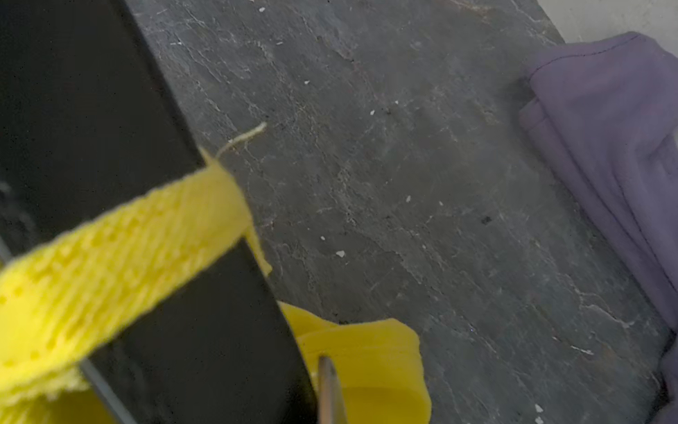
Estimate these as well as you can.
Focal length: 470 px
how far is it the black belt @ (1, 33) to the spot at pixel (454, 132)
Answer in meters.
0.360 meters

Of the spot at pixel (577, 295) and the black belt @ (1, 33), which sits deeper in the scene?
the spot at pixel (577, 295)

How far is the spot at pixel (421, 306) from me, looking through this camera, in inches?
13.1 inches

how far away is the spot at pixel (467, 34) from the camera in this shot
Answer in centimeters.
42.1 centimeters

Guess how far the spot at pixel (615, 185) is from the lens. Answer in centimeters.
37.8 centimeters

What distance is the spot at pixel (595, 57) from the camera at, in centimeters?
39.1 centimeters

